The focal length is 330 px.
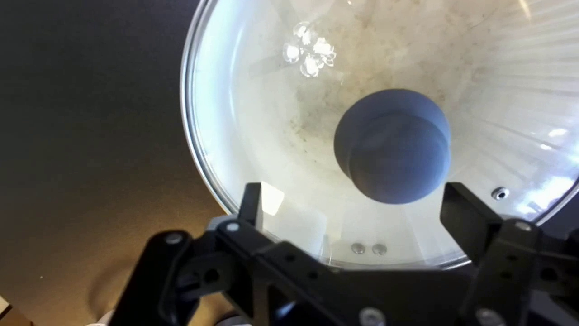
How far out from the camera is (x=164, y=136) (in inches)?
12.45

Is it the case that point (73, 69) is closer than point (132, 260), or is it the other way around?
point (73, 69)

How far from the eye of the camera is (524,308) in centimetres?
7.1

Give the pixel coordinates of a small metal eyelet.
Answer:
[500, 194]

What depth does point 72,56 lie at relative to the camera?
28.8 centimetres

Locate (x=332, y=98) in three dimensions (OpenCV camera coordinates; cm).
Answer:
(3.4, -5.5, 27.9)

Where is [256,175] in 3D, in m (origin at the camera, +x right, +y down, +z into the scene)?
(-0.033, 0.011, 0.310)

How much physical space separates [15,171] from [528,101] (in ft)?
1.62

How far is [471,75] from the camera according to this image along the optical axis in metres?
0.26

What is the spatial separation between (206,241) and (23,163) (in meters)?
0.34

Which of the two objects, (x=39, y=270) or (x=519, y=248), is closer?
(x=519, y=248)

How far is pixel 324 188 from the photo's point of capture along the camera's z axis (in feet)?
1.05

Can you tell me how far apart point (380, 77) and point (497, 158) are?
12.6 cm

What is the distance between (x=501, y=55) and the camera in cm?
25.2

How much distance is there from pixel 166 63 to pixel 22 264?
35.2 cm

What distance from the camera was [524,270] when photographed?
0.09 metres

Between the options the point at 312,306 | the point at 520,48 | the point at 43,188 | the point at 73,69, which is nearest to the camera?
the point at 312,306

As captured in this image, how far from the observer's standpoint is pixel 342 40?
25.8 cm
